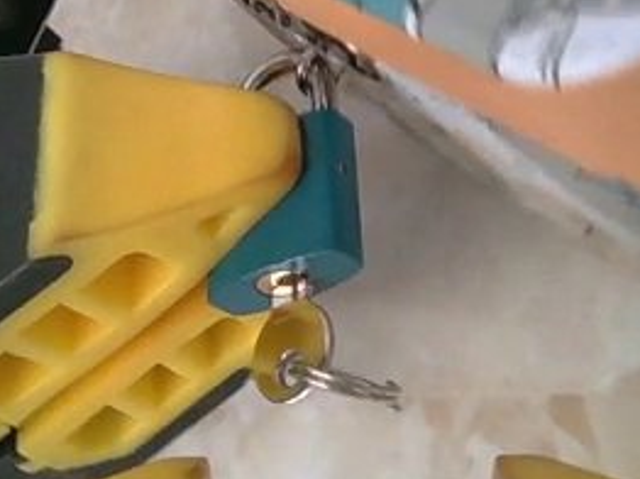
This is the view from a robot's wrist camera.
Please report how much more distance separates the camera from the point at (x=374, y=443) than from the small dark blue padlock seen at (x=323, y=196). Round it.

10 cm.

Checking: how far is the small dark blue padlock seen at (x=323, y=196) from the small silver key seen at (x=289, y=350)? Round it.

2 cm.

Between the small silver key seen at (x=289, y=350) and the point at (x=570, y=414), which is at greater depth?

The point at (x=570, y=414).

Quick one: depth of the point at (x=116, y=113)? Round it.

14 cm.

